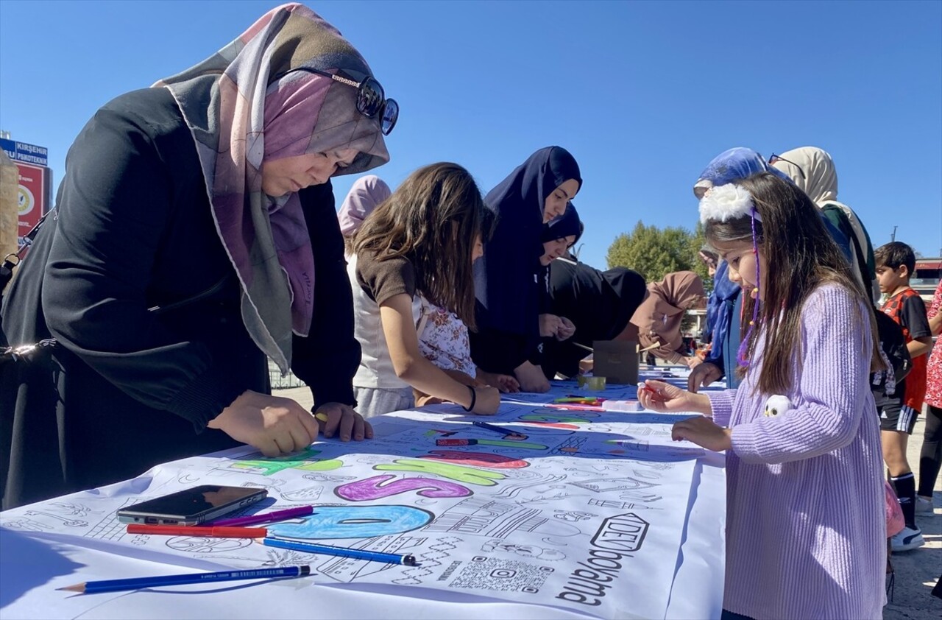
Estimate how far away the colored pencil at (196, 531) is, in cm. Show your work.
Edges: (126, 529), (267, 533)
True size across the line of sight: about 16.3 cm
Size in pixels = sqrt((267 - 126)^2 + (533 - 529)^2) = 141 px
Focal length: about 690 px
Depth = focal length * true size / size in pixels = 690 * 16.3 / 141 = 79.8 cm
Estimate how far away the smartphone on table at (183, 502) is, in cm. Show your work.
Edges: (126, 523), (255, 487)
True size across the line of sight: about 16.7 cm
Size in pixels = sqrt((255 - 126)^2 + (523 - 487)^2) = 134 px
Depth = focal length * true size / size in pixels = 690 * 16.7 / 134 = 86.0 cm
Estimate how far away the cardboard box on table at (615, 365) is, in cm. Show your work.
Edges: (616, 338), (616, 384)
True size across the line of sight: about 21.2 cm
Size in pixels = 384 - 338 = 46 px
Depth = focal length * true size / size in pixels = 690 * 21.2 / 46 = 318.0 cm
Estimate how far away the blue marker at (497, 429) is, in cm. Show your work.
Edges: (473, 421), (521, 436)
True size across the line of sight: about 12.7 cm
Size in pixels = sqrt((521 - 473)^2 + (436 - 421)^2) = 50 px
Depth = focal length * true size / size in pixels = 690 * 12.7 / 50 = 175.3 cm
